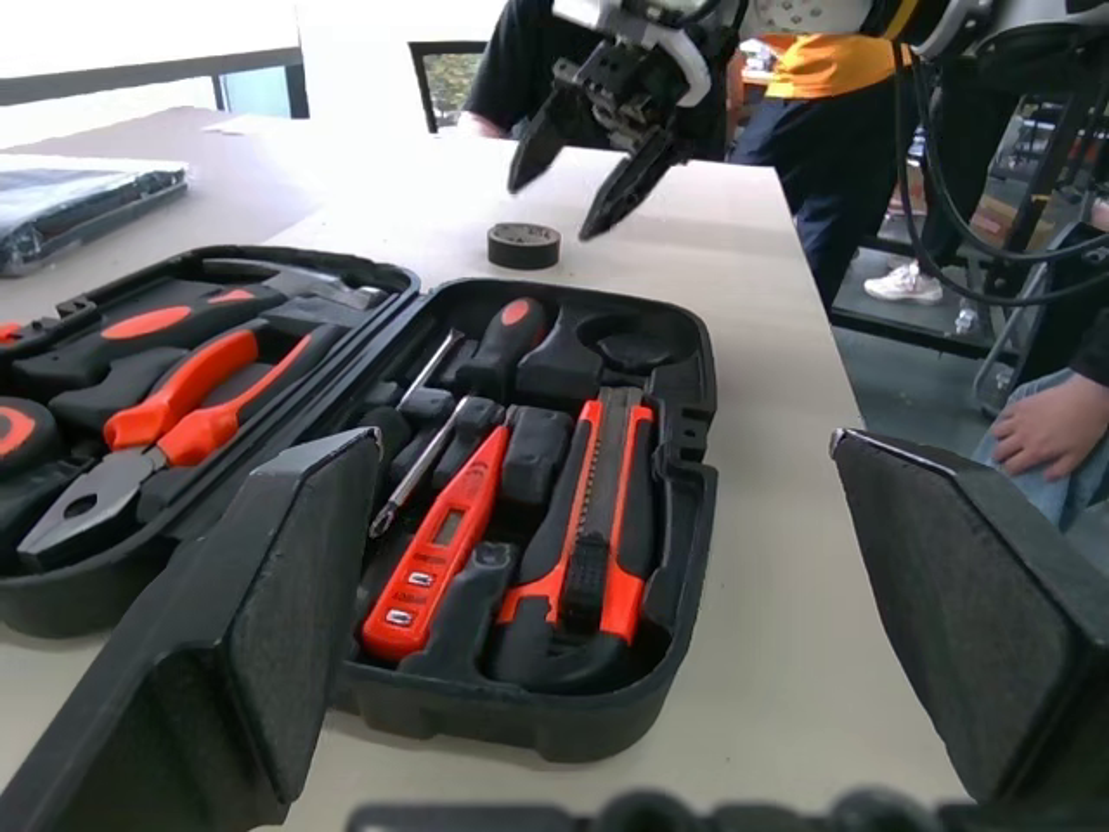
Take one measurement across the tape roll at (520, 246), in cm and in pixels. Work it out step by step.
Actual size: about 5.0 cm
Edge pixels: (487, 246), (560, 246)
Size in the image = 560 - 487 = 73 px
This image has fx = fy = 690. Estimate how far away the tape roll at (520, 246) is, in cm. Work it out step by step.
Distance = focal length * actual size / size in the image = 690 * 5.0 / 73 = 47.3 cm
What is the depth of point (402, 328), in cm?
31.0
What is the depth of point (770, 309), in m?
0.42
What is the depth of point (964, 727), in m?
0.07
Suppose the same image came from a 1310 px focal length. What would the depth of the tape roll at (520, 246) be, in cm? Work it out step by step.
Distance = focal length * actual size / size in the image = 1310 * 5.0 / 73 = 89.7 cm
